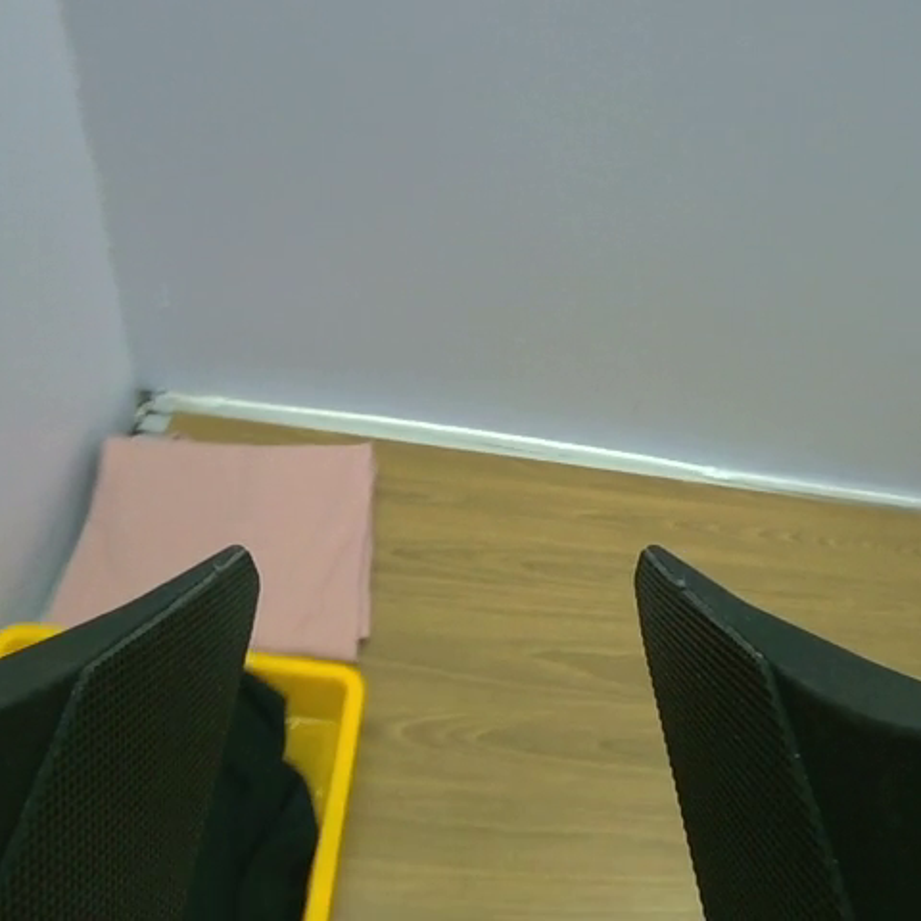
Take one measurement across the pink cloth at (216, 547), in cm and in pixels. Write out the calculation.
True span ≈ 24.2 cm
Edge pixels: (79, 544), (371, 552)
Span in the image = sqrt((371 - 79)^2 + (552 - 544)^2) = 292 px
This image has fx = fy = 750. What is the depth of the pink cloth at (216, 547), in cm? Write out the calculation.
Depth = focal length * true span / span in the image = 750 * 24.2 / 292 = 62.2 cm
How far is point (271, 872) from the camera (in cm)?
41.8
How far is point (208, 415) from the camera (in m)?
0.76
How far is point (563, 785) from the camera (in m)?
0.55
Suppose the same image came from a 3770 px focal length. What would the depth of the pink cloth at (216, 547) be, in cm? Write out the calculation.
Depth = focal length * true span / span in the image = 3770 * 24.2 / 292 = 312.4 cm
